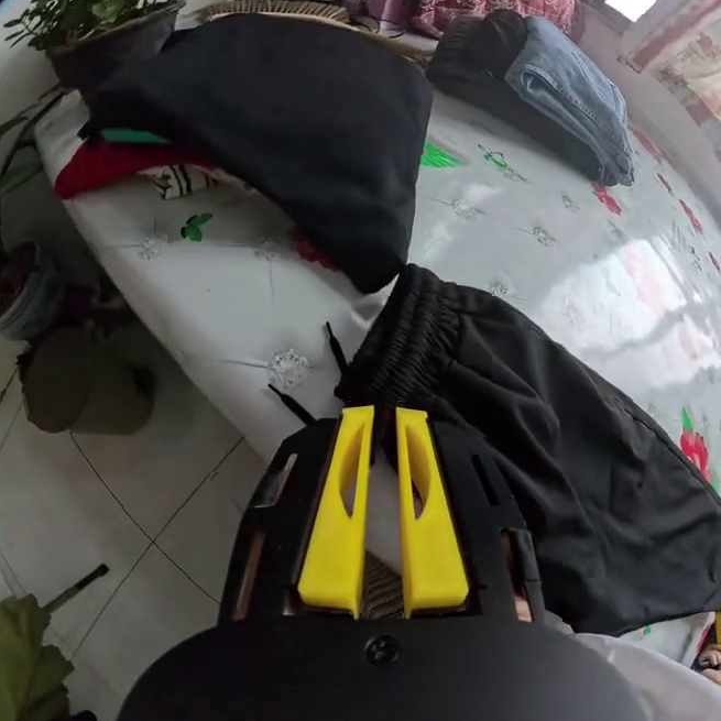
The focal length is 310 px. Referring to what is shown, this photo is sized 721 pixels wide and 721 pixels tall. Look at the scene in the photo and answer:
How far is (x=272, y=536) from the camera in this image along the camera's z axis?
6.6cm

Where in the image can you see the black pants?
(563, 468)

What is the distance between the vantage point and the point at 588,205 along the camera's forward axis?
334mm

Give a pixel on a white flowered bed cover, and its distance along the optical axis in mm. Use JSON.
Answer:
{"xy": [563, 237], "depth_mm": 293}

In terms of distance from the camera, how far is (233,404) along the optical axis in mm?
191

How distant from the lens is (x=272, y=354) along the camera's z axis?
0.632ft

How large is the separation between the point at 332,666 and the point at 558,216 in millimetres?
425

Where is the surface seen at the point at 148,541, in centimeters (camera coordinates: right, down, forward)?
(-55.8, 42.8, 59.8)

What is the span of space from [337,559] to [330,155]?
232mm

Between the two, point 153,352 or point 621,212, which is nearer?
point 621,212

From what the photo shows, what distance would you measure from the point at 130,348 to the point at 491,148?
93.3 cm

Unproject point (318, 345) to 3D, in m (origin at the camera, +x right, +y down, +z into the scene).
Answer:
(-0.027, -0.010, 0.199)

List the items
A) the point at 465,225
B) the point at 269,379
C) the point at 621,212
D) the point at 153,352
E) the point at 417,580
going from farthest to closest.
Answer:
the point at 153,352 > the point at 621,212 > the point at 465,225 > the point at 269,379 > the point at 417,580

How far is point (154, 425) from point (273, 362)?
2.364ft

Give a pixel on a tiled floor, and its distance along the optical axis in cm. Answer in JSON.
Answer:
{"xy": [122, 512], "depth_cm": 60.7}

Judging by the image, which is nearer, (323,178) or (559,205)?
(323,178)

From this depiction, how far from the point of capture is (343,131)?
196 mm

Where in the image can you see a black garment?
(298, 127)

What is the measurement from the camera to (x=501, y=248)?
0.264m

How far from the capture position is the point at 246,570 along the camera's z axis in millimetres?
59

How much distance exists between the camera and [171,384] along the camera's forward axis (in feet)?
2.437
